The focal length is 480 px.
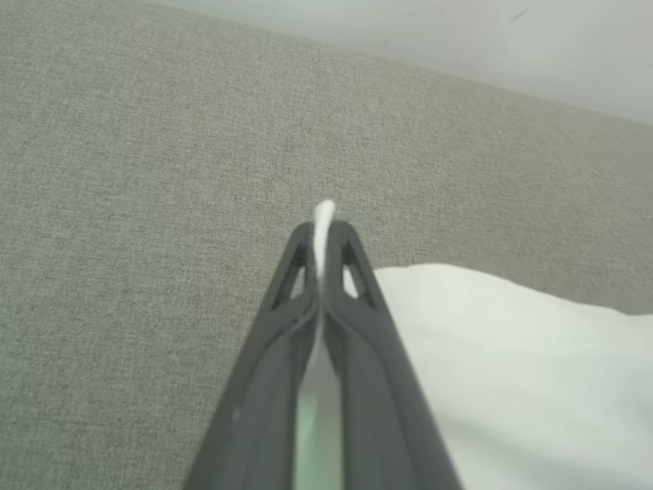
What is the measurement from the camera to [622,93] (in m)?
0.576

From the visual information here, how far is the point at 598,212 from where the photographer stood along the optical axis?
31.8 centimetres

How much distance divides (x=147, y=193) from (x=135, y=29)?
0.148 meters

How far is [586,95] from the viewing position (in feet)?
1.894

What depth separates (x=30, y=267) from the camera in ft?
0.637

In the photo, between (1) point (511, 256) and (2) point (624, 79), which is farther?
(2) point (624, 79)

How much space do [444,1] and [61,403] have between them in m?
0.490

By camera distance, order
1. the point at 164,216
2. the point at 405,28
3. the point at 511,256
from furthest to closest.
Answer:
the point at 405,28
the point at 511,256
the point at 164,216

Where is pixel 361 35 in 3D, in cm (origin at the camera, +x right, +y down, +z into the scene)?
(4.0, -22.9, 51.2)

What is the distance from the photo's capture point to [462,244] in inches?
10.46

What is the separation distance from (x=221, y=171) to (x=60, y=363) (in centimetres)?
11.9

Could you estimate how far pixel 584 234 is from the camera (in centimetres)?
30.1

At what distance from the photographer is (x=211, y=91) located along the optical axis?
0.286 meters

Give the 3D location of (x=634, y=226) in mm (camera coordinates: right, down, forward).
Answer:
(207, -13, 321)

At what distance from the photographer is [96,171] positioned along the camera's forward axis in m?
0.229

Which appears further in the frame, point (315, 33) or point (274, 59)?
point (315, 33)

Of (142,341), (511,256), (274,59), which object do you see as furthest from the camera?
(274,59)

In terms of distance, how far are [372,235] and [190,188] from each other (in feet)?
0.314

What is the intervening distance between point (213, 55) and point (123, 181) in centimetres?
12.8

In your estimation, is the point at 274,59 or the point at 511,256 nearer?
the point at 511,256

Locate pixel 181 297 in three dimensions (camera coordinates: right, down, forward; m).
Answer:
(-0.062, 0.022, 0.204)

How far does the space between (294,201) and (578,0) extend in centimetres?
43.1

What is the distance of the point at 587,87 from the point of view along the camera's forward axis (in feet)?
1.866
